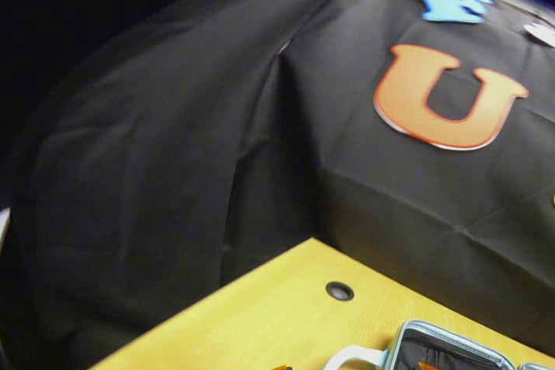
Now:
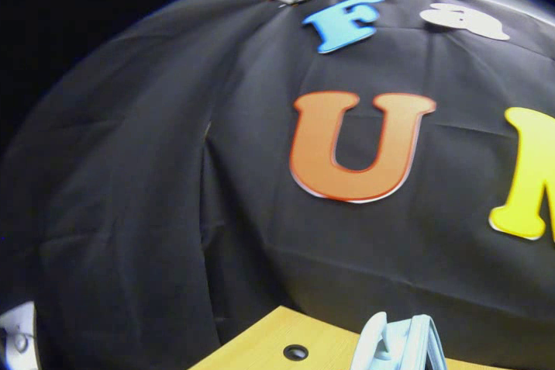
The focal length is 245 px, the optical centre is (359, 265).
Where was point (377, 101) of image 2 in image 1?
[477, 72]
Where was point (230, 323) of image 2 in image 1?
[236, 255]
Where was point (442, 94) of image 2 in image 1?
[534, 88]
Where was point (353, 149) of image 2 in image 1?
[447, 101]
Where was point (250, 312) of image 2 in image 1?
[264, 245]
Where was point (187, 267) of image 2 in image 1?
[211, 180]
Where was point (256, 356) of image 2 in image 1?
[294, 289]
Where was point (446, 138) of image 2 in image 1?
[532, 122]
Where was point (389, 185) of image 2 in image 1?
[476, 141]
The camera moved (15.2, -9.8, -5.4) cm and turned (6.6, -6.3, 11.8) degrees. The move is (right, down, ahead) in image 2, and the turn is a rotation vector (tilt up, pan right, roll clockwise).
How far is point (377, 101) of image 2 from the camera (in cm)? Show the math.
Same point in image 1: (477, 72)
Lens distortion: too large to triangulate
Estimated depth ≈ 39.1 cm
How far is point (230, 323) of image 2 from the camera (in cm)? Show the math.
Same point in image 1: (236, 255)
Lens distortion: too large to triangulate
Estimated depth ≈ 68.6 cm
